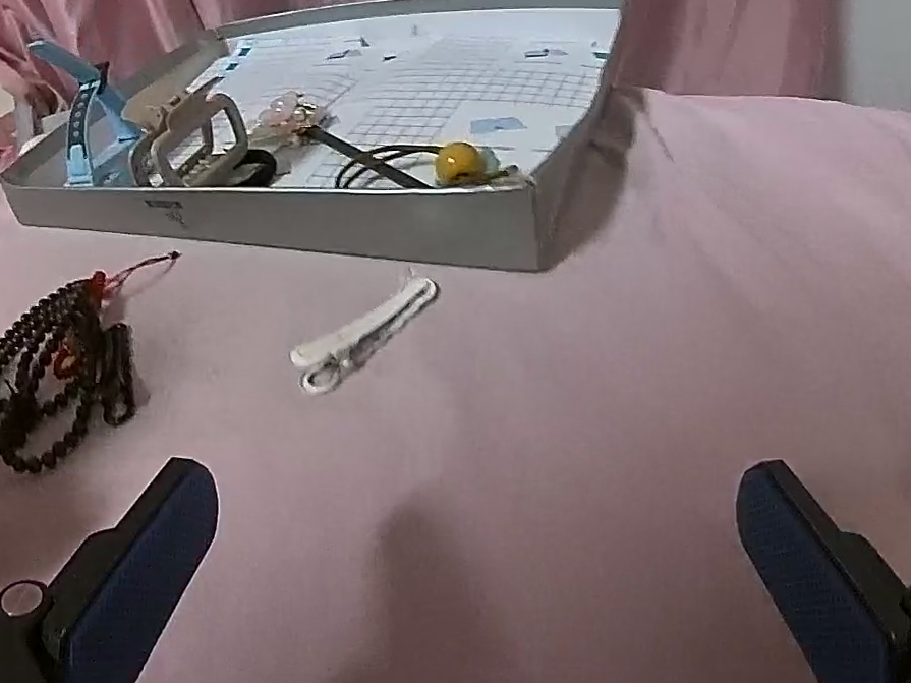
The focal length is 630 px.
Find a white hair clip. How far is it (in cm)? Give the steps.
Location: (364, 338)
Opposite edges: (299, 378), (439, 293)
Span in the image = sqrt((439 - 299)**2 + (378 - 293)**2) = 164 px
True span ~ 5.5 cm
Depth = focal length * true span / span in the image = 630 * 5.5 / 164 = 21.1 cm
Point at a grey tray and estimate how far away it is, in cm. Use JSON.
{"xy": [282, 230], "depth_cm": 23.9}
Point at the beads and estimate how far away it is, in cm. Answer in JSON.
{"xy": [64, 382], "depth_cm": 20.6}
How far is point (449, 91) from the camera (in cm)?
33.9
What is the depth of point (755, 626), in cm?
11.2
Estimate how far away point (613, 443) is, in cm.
15.7
